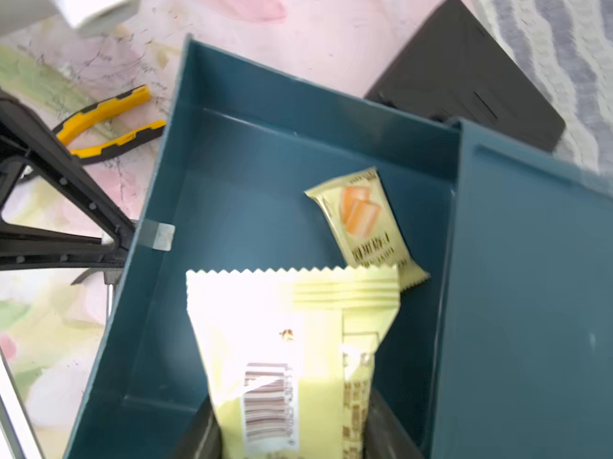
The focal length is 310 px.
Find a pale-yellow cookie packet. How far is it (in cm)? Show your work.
Pixel: (351, 197)
Edges: (340, 248), (395, 221)
Apparent size = sqrt((395 - 340)**2 + (248 - 221)**2) = 61 px
Real size ~ 4.1 cm
Distance from the camera = focal length * real size / apparent size = 310 * 4.1 / 61 = 20.8 cm
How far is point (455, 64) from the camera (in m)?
0.376
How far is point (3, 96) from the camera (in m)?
0.114
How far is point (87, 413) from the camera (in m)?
0.134
